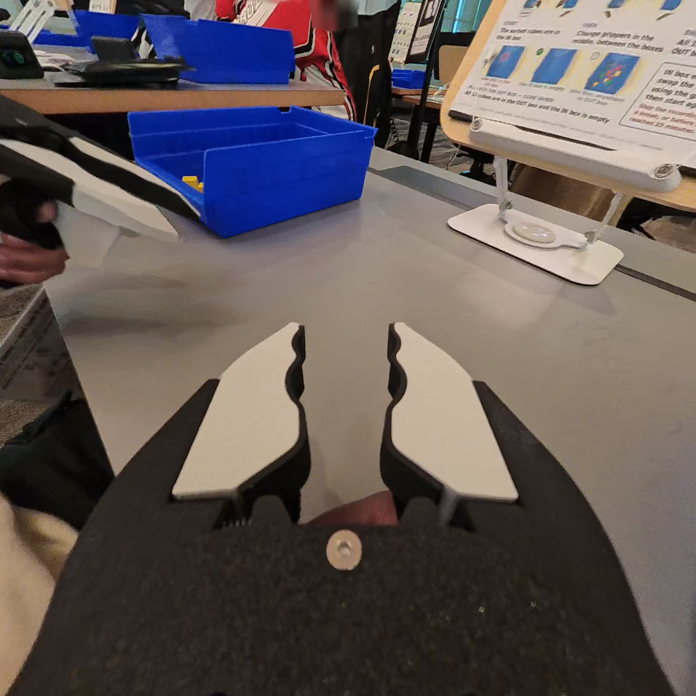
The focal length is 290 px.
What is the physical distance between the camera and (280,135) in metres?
0.545

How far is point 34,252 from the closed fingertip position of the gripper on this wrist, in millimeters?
246

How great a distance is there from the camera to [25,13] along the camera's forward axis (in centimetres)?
76.4

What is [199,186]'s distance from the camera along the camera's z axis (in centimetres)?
46.8

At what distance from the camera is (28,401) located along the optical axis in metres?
0.543

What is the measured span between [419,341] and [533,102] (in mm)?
389

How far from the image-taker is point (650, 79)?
273 mm

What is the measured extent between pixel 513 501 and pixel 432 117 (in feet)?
10.000

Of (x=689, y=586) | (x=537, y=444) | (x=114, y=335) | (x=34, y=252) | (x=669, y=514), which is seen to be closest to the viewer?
(x=537, y=444)

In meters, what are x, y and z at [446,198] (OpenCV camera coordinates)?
(0.187, -0.286, 0.557)

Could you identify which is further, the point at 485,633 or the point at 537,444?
the point at 537,444

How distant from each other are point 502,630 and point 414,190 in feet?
2.120

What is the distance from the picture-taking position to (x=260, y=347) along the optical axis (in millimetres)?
107

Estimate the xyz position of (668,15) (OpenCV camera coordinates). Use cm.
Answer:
(29.0, -30.2, 26.4)

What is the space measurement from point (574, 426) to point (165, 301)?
0.374 meters

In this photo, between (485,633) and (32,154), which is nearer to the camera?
(485,633)

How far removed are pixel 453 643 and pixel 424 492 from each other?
28 mm

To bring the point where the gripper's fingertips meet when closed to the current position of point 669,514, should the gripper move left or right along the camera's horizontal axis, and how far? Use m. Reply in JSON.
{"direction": "right", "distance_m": 0.201}

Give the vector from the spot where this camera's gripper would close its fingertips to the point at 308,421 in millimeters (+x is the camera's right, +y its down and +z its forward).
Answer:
(-28, 62, 65)

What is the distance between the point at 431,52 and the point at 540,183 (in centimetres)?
85.0

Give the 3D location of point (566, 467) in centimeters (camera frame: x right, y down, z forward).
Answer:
(14.9, 8.2, 19.9)

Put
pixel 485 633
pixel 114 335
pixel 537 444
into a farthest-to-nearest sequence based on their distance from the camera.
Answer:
pixel 114 335, pixel 537 444, pixel 485 633

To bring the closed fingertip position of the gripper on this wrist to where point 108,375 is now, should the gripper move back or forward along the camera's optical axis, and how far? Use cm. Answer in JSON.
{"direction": "forward", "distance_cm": 8.0}

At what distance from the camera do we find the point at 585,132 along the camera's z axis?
0.300 m

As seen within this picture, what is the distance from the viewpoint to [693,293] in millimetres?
377

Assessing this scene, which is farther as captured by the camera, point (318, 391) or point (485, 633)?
point (318, 391)

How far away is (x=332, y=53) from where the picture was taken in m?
1.126
